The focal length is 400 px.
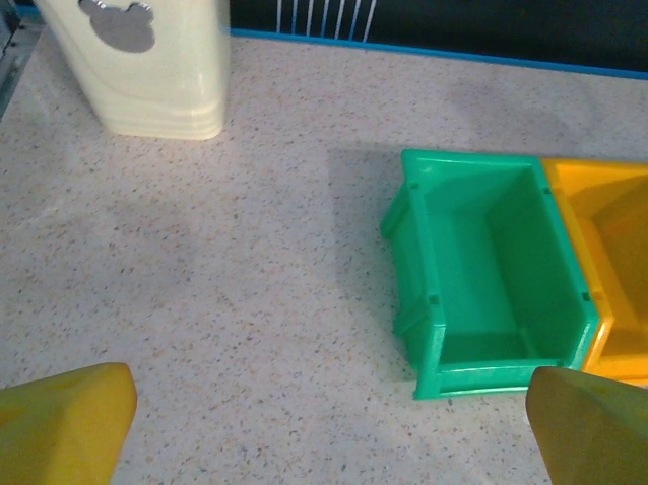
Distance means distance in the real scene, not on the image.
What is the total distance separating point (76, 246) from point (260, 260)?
5.85 inches

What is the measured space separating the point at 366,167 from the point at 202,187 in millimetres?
159

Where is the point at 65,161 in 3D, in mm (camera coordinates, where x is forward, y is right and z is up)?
(352, -233, 73)

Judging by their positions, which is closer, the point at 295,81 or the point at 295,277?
the point at 295,277

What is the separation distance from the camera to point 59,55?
16.15 inches

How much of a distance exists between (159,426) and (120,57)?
0.271m

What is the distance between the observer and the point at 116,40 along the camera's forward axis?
0.283m

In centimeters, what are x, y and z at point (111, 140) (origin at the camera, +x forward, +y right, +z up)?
(36.9, -20.0, 9.6)

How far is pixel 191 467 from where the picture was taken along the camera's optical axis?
10.23 inches

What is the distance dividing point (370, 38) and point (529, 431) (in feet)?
1.540

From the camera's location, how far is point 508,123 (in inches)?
18.04

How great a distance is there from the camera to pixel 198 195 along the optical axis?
35.5 cm

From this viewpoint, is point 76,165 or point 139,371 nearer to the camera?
point 139,371

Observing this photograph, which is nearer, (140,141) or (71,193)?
(71,193)

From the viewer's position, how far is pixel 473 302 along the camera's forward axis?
340 mm

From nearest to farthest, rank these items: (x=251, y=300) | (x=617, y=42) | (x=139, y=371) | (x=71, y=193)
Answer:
(x=139, y=371)
(x=251, y=300)
(x=71, y=193)
(x=617, y=42)

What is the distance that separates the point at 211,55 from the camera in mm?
312

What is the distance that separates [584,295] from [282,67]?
0.371m

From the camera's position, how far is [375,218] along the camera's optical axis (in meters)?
0.370

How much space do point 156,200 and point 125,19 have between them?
5.53 inches

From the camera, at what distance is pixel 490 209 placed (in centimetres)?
37.4

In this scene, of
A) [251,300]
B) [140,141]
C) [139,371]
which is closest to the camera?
[139,371]

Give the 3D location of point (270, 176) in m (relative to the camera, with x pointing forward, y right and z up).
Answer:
(0.376, -0.051, 0.063)
